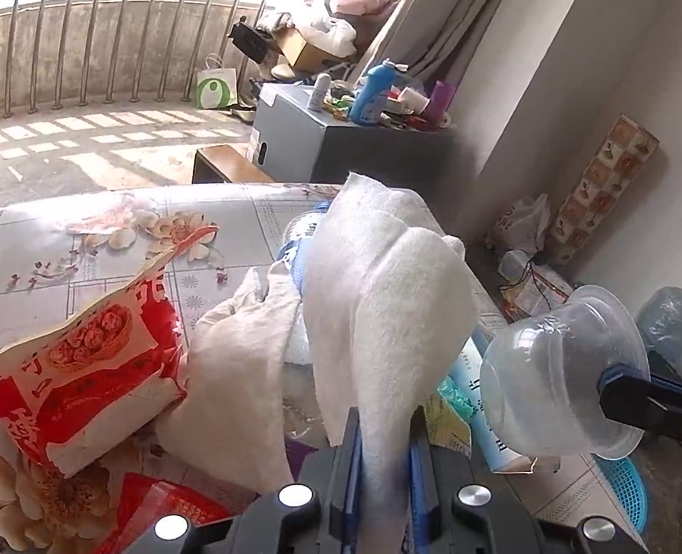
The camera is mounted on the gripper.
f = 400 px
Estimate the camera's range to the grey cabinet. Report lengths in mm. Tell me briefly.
From the viewpoint of this photo, the grey cabinet is 1067mm away.

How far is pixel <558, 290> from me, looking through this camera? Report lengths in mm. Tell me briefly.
Pixel <558, 290> sits 1343mm from the camera.

